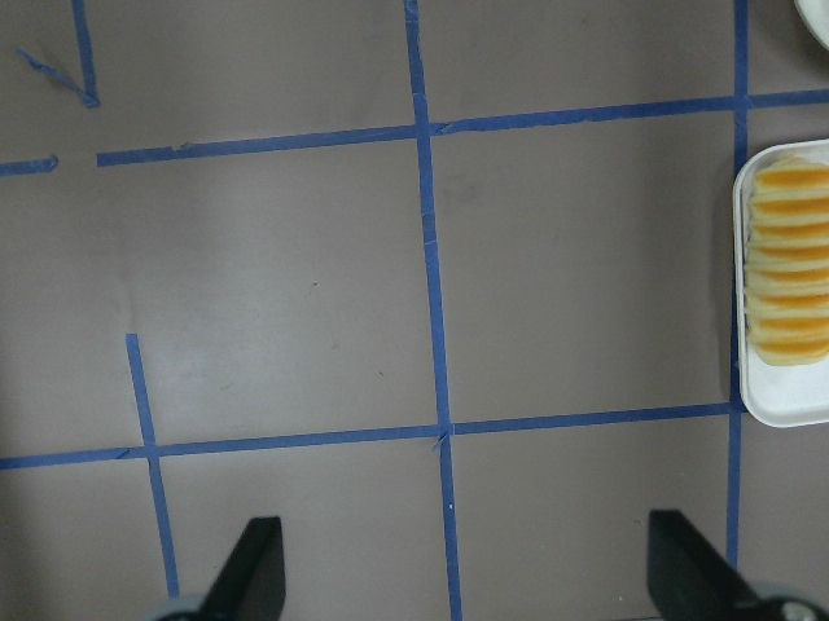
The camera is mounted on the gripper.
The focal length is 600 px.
Question: the bread relative to the jaws, all three axes please
(Unit: millimetres) Answer in JSON. Use signs: + is right and down and forward.
Answer: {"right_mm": 250, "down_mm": -64, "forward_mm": 277}

